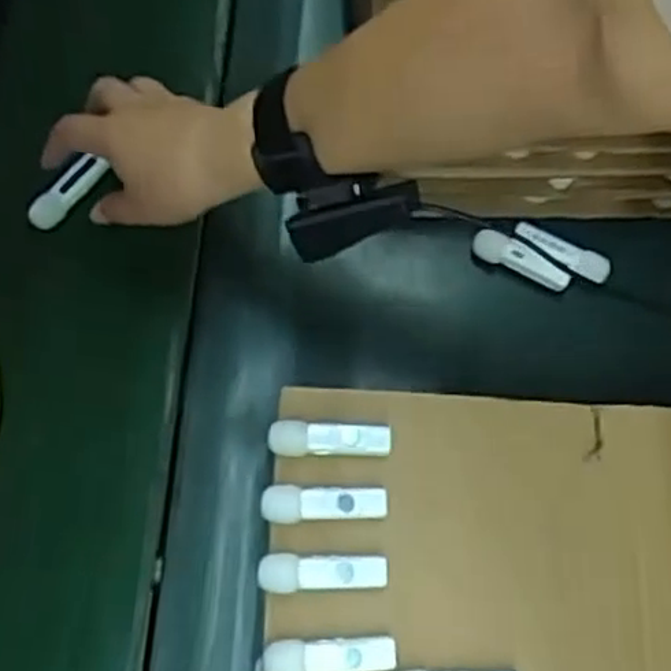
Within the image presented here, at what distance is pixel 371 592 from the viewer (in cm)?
47.5

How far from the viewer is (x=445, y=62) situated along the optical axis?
0.360 m

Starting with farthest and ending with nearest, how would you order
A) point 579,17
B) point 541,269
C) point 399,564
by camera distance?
point 541,269
point 399,564
point 579,17

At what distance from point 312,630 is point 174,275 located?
0.813 feet

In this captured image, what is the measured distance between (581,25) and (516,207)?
278 mm

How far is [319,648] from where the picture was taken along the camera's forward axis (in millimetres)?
461

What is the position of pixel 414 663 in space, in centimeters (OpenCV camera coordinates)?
(4.0, 16.6, 46.6)

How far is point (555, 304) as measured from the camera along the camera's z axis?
595 mm

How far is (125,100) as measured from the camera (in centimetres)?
54.1

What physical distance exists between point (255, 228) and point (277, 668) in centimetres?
27.7

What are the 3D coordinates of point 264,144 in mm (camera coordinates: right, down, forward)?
(-35, -95, 448)

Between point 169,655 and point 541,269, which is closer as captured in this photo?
point 169,655

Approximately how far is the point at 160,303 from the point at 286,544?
19.6 centimetres

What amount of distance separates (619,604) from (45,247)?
40.4 cm

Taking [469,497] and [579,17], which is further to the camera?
[469,497]

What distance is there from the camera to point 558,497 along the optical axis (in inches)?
19.85

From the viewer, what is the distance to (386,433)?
497 mm

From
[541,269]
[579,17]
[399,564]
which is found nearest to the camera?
[579,17]

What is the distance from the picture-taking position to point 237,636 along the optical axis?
1.731 ft

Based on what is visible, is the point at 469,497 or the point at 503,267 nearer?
the point at 469,497

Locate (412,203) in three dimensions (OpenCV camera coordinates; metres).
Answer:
(0.041, -0.070, 0.473)

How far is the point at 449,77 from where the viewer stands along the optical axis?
0.365 meters
